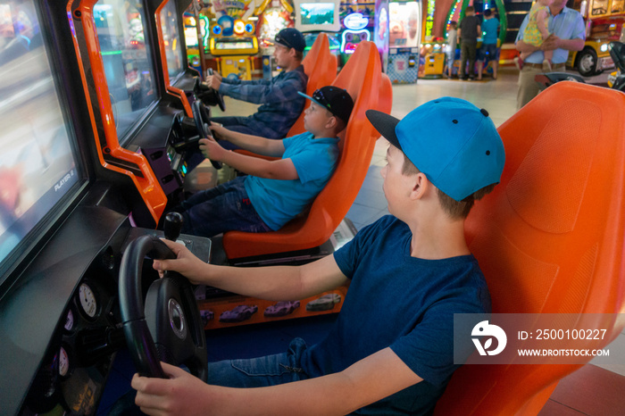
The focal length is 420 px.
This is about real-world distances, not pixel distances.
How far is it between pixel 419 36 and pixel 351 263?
374 inches

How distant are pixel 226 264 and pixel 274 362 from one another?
0.95m

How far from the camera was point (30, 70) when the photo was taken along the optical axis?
117 cm

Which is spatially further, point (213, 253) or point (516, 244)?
point (213, 253)

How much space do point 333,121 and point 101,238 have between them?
1259 mm

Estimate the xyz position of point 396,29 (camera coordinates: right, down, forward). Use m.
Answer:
(1.90, -4.03, 9.50)

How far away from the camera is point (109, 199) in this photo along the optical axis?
4.60ft

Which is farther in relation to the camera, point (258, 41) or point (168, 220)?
point (258, 41)

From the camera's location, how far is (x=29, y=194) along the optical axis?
1.14 metres

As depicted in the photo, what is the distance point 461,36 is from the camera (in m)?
9.53

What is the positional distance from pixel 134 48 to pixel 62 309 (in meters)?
2.13

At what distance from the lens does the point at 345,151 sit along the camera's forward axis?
75.6 inches

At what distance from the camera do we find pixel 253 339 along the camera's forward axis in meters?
2.01

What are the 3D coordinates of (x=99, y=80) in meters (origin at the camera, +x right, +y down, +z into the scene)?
(-0.68, -0.41, 1.36)

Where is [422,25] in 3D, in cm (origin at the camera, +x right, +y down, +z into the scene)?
(277, -458, 1059)

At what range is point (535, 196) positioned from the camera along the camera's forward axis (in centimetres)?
91

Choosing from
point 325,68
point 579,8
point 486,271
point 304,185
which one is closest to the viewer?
point 486,271

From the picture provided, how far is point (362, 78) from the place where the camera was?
2.07m

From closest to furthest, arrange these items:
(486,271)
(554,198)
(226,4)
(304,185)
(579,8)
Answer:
(554,198)
(486,271)
(304,185)
(226,4)
(579,8)

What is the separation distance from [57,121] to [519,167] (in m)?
1.33

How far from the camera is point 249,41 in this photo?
329 inches

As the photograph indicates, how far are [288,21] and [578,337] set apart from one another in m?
8.78
